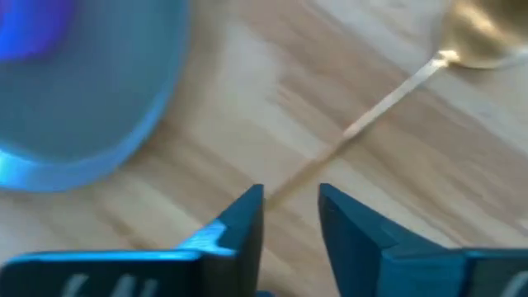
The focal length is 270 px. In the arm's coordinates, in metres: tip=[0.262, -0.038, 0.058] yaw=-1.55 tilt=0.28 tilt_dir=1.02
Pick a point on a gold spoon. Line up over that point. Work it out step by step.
Gold spoon: at (483, 34)
Where the gripper would land: (309, 156)
Error right in the picture ~ 0.092 m
Error up in the picture ~ 0.072 m
Picture right, in the arm's axes = (cos(yaw), sin(yaw)) = (cos(-1.55), sin(-1.55)) = (0.021, -1.000)
Picture up, in the arm's axes = (-sin(yaw), cos(yaw)) = (1.000, 0.021)
Move = error right * picture right + error up * picture up = 0.092 * (0.021, -1.000) + 0.072 * (1.000, 0.021) = (0.074, -0.090) m
Goal = tip + move = (0.262, -0.038) + (0.074, -0.090) = (0.336, -0.128) m
Length of the move = sqrt(0.074**2 + (-0.090)**2) = 0.117 m
Lined up before moving (within 0.02 m)? 0.117 >= 0.02, so no
